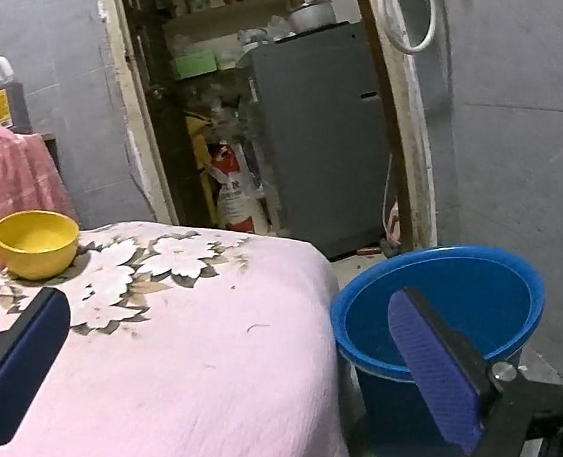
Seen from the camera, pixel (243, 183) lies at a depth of 182.8 cm.
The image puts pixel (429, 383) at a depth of 9.0 cm.
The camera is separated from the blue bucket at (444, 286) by 52.7 cm.
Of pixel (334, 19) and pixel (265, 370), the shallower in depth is pixel (265, 370).
